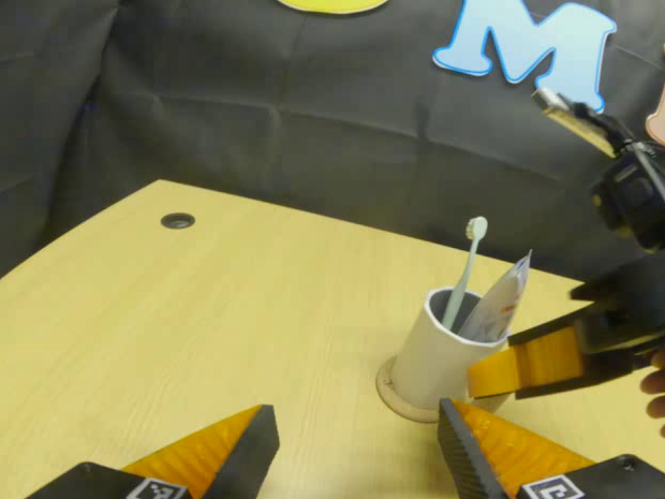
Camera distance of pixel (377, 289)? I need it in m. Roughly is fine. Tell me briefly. The depth of pixel (377, 289) is 0.51 metres.
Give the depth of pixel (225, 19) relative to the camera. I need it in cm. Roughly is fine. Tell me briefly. Pixel (225, 19) lies at roughly 62 centimetres from the camera.
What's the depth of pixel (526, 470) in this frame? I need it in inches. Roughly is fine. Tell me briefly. From the lens, pixel (526, 470) is about 3 inches away.
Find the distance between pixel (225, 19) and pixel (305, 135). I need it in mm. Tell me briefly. Measured point to point, pixel (225, 19) and pixel (305, 135) are 409 millimetres apart.
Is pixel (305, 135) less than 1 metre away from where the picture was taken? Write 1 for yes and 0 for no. 1
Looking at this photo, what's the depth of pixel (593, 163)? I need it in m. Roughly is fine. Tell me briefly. The camera sees pixel (593, 163) at a depth of 0.63 metres.
